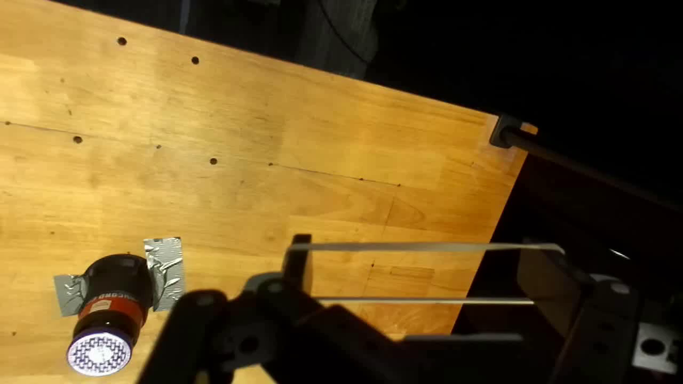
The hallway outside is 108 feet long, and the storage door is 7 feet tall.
State how much farther from the camera the point at pixel x=503, y=132 is than the spot at pixel x=58, y=31. Measure in mm.
Looks like 221 mm.
What's the distance to the spot at pixel x=57, y=304 from the camera position in mm?
About 559 mm from the camera.
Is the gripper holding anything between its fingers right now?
No object appears to be held
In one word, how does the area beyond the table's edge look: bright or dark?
Dark
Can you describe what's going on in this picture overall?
A wooden tabletop with small dark holes is seen from above, with black gripper parts along the bottom and light-coloured bands stretched between them. At the lower left is a dark container with an orange label and a patterned round end, with silver tape beside it. The area beyond the table is mostly black.
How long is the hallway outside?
108 feet
